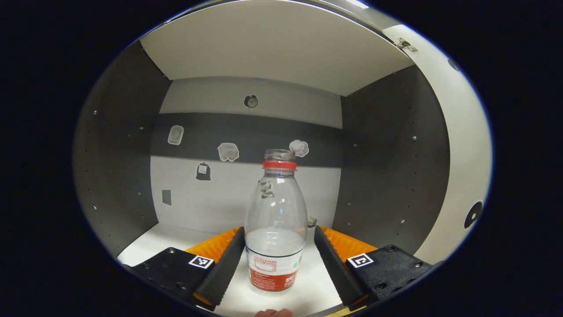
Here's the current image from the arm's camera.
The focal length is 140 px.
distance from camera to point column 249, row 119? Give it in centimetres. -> 28.9 centimetres.
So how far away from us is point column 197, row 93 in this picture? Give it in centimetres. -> 25.8 centimetres.
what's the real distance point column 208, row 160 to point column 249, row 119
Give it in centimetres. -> 13.3 centimetres.
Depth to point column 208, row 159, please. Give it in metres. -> 0.267 metres.
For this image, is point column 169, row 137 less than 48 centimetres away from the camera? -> Yes.
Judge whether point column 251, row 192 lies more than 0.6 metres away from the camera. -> No.
